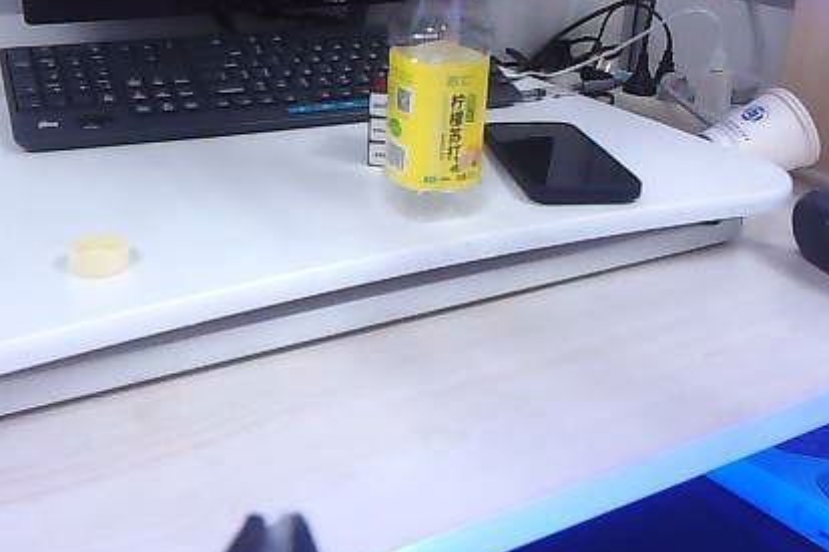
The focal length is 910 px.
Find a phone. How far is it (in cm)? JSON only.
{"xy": [563, 159], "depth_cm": 69.0}
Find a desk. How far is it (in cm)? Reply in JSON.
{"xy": [374, 450], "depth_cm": 46.3}
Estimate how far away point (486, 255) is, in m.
0.581
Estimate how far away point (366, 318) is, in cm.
56.5
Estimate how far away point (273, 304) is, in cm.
51.4
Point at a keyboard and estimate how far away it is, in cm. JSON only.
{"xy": [193, 83], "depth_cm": 78.1}
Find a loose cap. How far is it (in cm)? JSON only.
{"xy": [101, 255], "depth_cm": 51.0}
